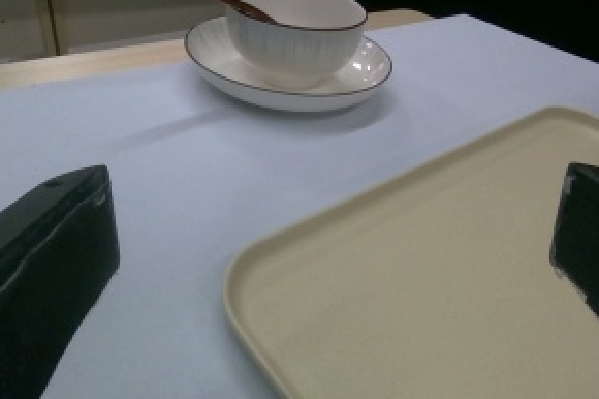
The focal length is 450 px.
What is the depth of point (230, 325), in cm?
18.4
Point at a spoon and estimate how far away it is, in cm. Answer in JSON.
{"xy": [244, 9], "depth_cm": 32.7}
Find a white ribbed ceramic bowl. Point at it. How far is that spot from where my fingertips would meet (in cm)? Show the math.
Where the fingertips would meet: pixel (327, 181), depth ≈ 11.4 cm
White ribbed ceramic bowl: pixel (300, 50), depth ≈ 32.9 cm
Ahead = object depth − fingertip depth = 32.9 − 11.4 = 21.5 cm
Right of the fingertips ≈ -0.2 cm
Down from the fingertips ≈ -8.1 cm
Total distance = √(ahead² + right² + down²) = √(21.5² + (-0.2)² + (-8.1)²) = 23.0 cm
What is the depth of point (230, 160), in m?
0.30
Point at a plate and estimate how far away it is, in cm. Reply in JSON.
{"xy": [364, 75], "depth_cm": 40.7}
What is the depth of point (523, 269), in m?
0.24
